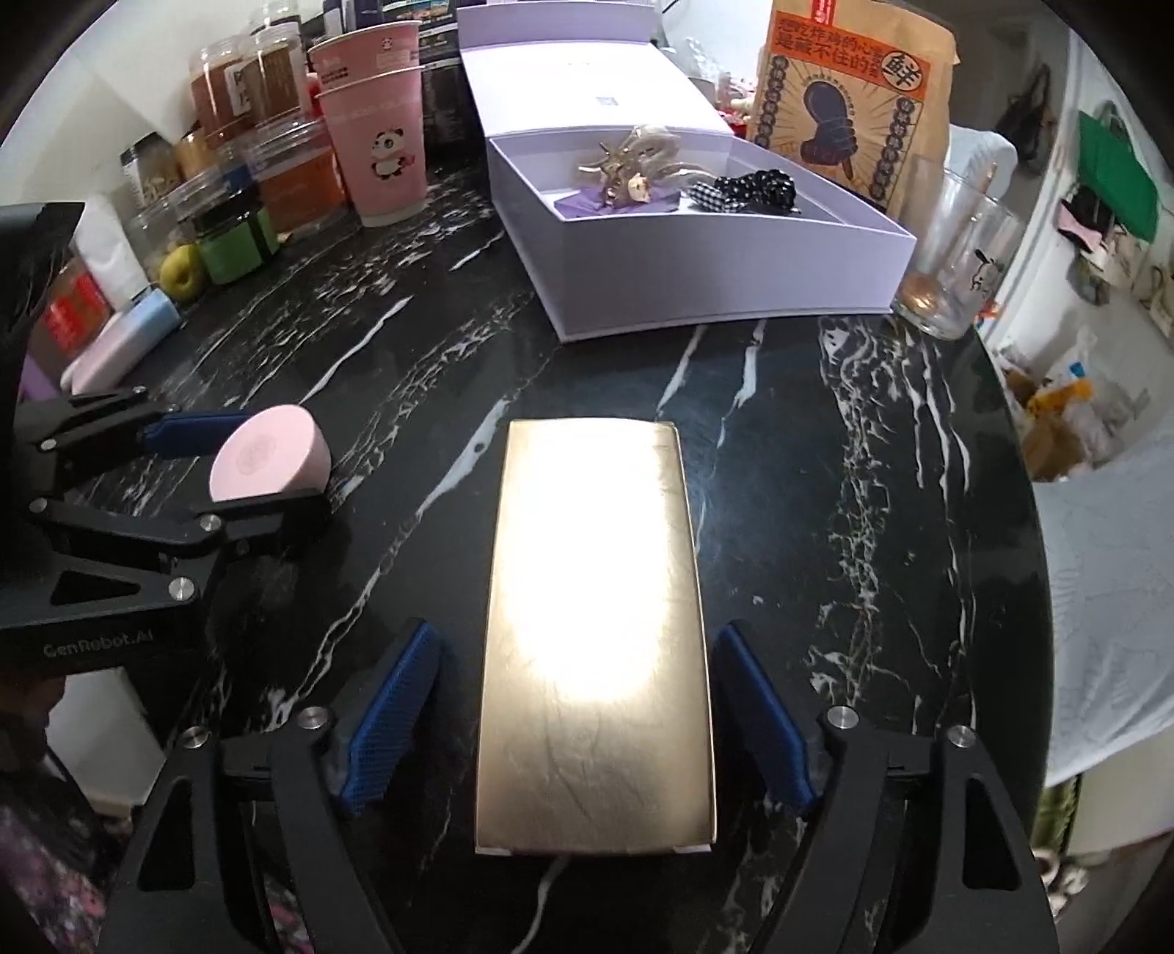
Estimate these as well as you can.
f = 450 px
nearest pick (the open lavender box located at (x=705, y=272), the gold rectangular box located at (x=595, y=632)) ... The gold rectangular box
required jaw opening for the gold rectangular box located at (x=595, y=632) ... 0.049 m
